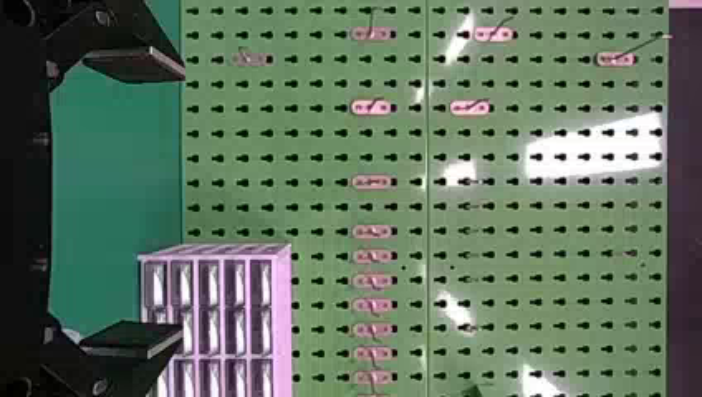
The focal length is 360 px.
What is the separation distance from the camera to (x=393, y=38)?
722mm

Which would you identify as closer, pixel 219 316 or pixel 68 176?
pixel 68 176

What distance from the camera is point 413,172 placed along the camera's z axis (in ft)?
2.383

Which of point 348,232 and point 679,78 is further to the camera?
point 679,78

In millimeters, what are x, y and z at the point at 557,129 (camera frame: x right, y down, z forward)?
(423, -146, 726)

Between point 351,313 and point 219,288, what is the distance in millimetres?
280

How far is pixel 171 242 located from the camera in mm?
680

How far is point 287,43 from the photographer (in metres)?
0.720

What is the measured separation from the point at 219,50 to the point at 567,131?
2.389 ft

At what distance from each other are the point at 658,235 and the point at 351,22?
0.768 m

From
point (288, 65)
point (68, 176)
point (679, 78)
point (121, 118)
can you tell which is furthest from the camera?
point (679, 78)

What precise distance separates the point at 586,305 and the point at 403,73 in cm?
61.0

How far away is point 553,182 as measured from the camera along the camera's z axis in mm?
731

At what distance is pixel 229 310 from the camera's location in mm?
574

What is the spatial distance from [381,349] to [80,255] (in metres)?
0.548

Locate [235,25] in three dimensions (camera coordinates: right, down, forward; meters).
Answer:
(-0.231, -0.355, 0.719)

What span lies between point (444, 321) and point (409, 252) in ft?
0.528

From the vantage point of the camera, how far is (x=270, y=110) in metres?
0.754

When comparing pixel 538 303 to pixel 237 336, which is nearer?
pixel 237 336

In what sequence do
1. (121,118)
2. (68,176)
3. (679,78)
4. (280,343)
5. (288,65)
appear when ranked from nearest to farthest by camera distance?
(68,176), (121,118), (280,343), (288,65), (679,78)

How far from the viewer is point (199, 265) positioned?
574 mm

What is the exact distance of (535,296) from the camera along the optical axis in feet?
2.401

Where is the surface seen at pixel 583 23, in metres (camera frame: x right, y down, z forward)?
(0.477, -0.362, 0.724)
